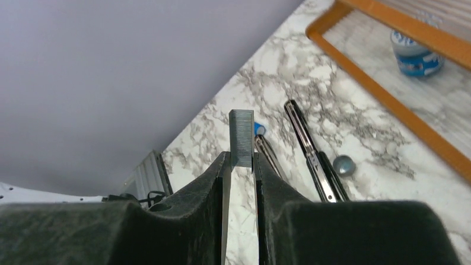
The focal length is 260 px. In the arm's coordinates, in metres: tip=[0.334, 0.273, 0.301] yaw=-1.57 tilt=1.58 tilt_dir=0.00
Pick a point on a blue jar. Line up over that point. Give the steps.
Blue jar: pixel (420, 61)
Going straight down, the gripper lands at: (243, 156)
Gap right in the picture ≈ 0.152 m
Gap up in the picture ≈ 0.233 m
Picture right, in the arm's axes = (cos(yaw), sin(yaw)) = (cos(-1.57), sin(-1.57)) = (0.001, -1.000)
Picture up, in the arm's axes = (-sin(yaw), cos(yaw)) = (1.000, 0.001)
Move = gap right × picture right + gap up × picture up = 0.152 × (0.001, -1.000) + 0.233 × (1.000, 0.001) = (0.233, -0.152) m
Goal = tip + move = (0.334, 0.273) + (0.233, -0.152) = (0.567, 0.121) m
Length of the move = √(0.233² + (-0.152)²) = 0.278 m
Lined up before moving (within 0.02 m)? 0.278 ≥ 0.02, so no
